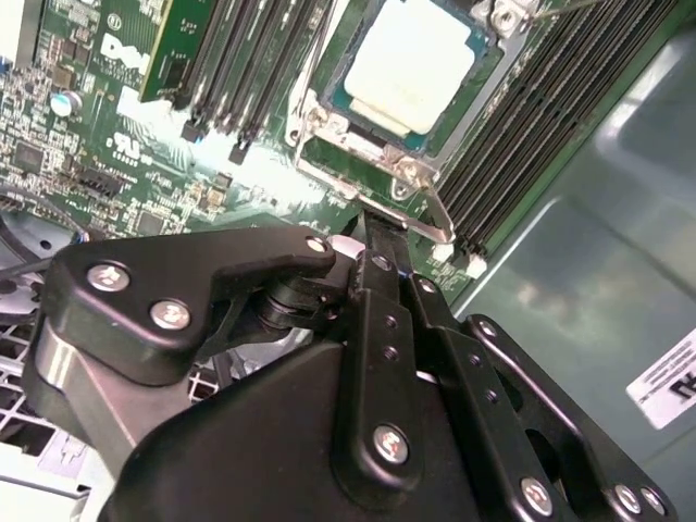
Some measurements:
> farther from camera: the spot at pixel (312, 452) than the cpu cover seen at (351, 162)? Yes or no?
No
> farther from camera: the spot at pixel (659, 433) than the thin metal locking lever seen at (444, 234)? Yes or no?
No
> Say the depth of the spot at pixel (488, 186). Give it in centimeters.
20.9 centimeters
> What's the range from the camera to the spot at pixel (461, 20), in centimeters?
16.7 centimeters
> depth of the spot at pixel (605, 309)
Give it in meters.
0.157 meters
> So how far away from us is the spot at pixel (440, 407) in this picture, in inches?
3.4 inches
